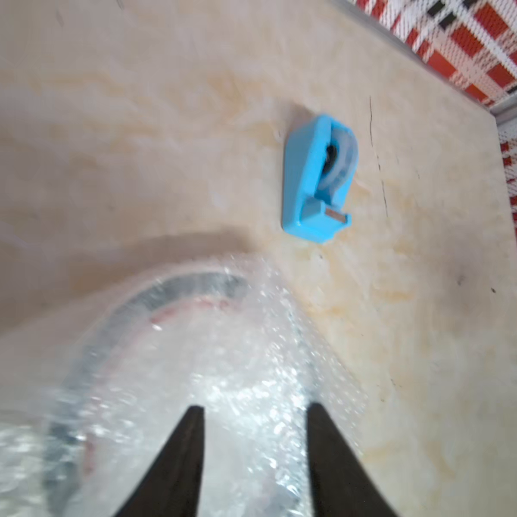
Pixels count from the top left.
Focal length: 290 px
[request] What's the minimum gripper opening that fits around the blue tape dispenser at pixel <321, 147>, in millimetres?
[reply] About 60 mm.
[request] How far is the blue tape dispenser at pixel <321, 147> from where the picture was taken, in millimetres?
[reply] About 250 mm.
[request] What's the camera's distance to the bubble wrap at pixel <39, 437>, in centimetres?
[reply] About 15.3 cm.
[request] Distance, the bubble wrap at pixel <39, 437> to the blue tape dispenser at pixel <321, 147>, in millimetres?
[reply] About 266 mm.
